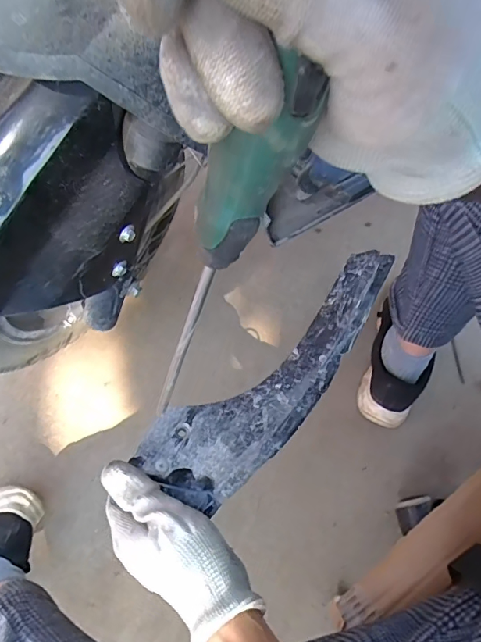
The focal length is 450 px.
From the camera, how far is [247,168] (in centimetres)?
14.1

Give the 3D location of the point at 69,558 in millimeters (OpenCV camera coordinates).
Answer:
(-222, 307, 582)

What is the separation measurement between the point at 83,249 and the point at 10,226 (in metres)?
0.06

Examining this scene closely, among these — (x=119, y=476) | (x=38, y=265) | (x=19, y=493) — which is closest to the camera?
(x=119, y=476)

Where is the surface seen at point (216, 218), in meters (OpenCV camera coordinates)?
(-0.009, -0.037, 0.161)

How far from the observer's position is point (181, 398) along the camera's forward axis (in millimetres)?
692

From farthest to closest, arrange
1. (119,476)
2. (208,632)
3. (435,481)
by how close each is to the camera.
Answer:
1. (435,481)
2. (119,476)
3. (208,632)

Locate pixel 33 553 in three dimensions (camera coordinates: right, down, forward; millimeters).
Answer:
(-263, 296, 571)

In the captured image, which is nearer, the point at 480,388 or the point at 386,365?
the point at 386,365

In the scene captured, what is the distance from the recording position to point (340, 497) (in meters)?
0.62

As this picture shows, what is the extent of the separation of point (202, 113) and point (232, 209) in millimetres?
39

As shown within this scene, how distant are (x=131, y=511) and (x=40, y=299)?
20.4cm

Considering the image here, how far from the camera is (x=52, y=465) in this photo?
24.79 inches

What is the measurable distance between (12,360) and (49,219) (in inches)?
10.97

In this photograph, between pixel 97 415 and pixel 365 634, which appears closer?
pixel 365 634

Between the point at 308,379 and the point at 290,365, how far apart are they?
0.065 ft

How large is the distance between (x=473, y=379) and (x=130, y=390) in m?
0.53

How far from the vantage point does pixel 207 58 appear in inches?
4.44

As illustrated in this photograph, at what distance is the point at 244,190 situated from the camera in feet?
0.49

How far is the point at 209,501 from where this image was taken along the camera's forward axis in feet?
1.02

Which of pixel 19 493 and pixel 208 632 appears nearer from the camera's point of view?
pixel 208 632

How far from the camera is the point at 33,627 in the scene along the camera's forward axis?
38.1 cm

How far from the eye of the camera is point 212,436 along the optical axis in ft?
1.13
